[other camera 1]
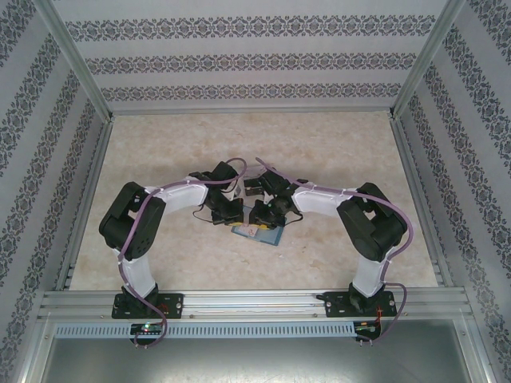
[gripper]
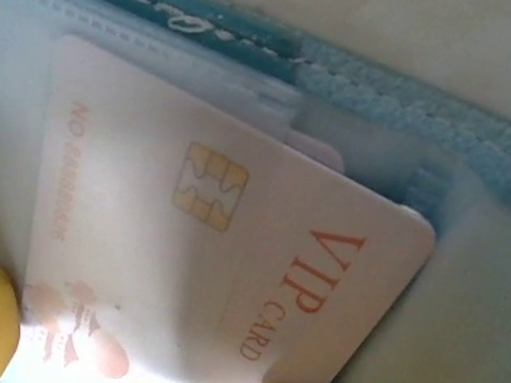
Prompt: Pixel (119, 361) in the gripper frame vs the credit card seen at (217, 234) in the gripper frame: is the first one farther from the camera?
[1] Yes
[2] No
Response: 1

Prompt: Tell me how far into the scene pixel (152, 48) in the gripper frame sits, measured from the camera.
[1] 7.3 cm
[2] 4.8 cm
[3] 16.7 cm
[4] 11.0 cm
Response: 1

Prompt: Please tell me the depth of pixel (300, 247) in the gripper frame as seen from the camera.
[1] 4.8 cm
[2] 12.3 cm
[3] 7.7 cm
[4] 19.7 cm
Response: 3

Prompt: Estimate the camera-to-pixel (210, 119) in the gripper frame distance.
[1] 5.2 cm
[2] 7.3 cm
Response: 2

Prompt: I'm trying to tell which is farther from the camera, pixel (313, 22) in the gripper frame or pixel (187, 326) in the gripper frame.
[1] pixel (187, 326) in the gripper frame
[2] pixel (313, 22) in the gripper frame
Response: 1

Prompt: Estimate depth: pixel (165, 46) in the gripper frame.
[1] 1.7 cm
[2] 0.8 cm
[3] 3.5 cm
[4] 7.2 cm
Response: 4

